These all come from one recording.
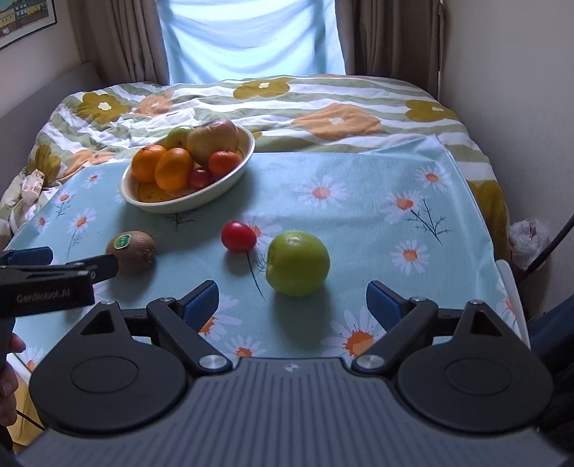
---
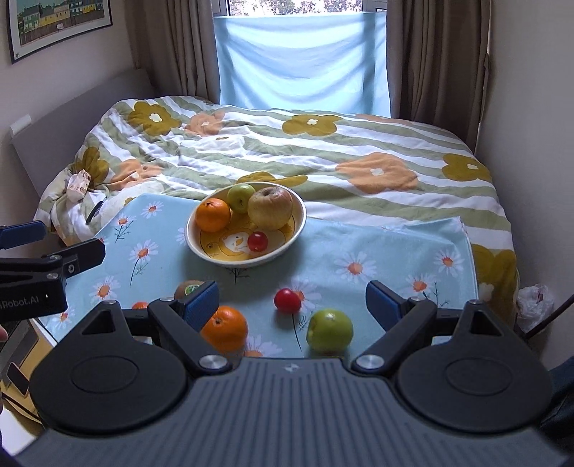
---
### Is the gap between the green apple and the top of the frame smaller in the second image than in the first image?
no

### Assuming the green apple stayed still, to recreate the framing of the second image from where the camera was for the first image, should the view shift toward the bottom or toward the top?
toward the top

